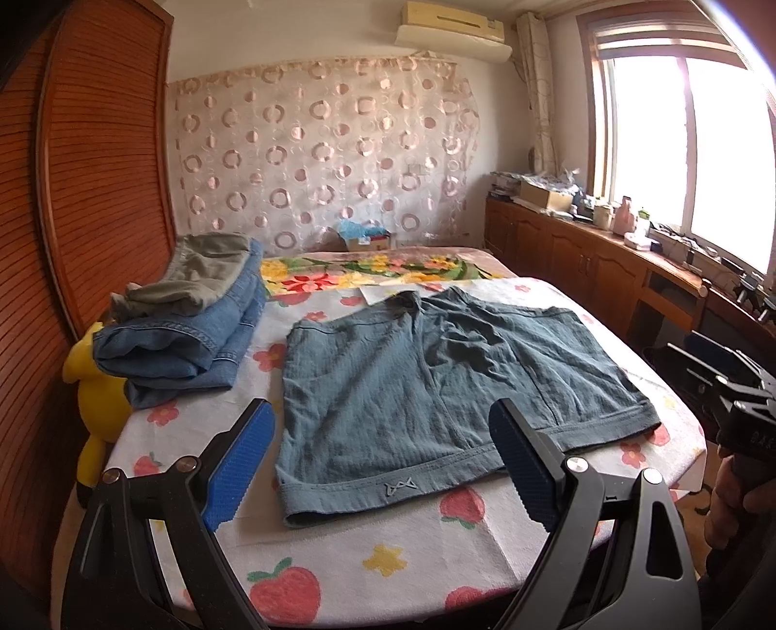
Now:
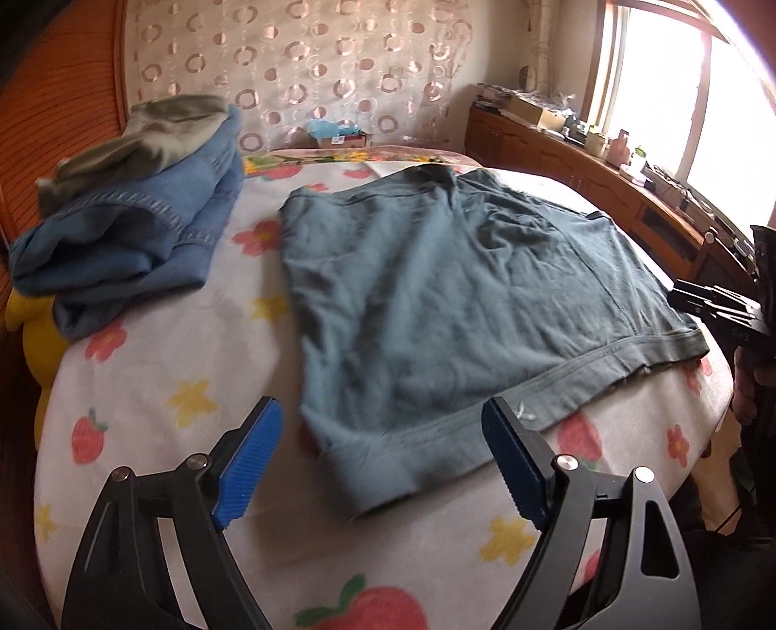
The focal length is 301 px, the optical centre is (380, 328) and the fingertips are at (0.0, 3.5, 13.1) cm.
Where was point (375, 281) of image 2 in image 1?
[337, 394]
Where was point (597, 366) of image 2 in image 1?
[491, 454]
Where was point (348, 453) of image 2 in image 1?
[291, 487]
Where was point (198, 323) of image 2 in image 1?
[227, 412]
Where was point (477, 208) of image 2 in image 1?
[435, 329]
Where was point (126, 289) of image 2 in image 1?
[179, 384]
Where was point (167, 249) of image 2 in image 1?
[208, 363]
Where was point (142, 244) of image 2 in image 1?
[191, 358]
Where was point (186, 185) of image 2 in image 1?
[220, 320]
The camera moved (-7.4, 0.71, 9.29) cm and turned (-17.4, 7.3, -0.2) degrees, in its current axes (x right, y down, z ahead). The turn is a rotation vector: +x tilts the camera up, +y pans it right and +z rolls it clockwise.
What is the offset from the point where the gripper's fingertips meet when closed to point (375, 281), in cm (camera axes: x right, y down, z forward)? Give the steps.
In image 1: (337, 394)
Lens distortion: small
Corrected for the turn = (337, 394) rotated by (17.4, -7.3, 0.2) degrees = (298, 302)
Shift in x = 298 - 375 = -77 px
Pixels from centre = 298 - 380 = -82 px
Depth = (focal length × move right - pixels from centre × move ahead) / shift = (301 × (-7.4) - (-82) × 9.29) / (-77) = (-2227.4 - (-761.78)) / (-77) = -1465.62 / (-77) = 19.0 cm
Right of the camera = (x - centre x) × depth / focal length = (375 - 380) × 19.0 / 301 = -0.3 cm
Down from the camera = (y - centre y) × depth / focal length = (281 - 328) × 19.0 / 301 = -3.0 cm
From the fingertips = (right, down, depth) - fingertips = (-0.3, -3.0, 19.0) - (0.0, 3.5, 13.1) = (-0.3, -6.5, 5.9) cm
Between the fingers? no
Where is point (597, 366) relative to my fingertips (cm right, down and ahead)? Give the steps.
In image 1: (491, 454)
Lens distortion: too large to triangulate
Depth by eye ≈ 14.9 cm
Right of the camera ≈ 13.4 cm
Down from the camera ≈ 2.4 cm
From the fingertips = (right, down, depth) - fingertips = (13.4, 2.4, 14.9) - (0.0, 3.5, 13.1) = (13.4, -1.1, 1.8) cm
Between the fingers? no
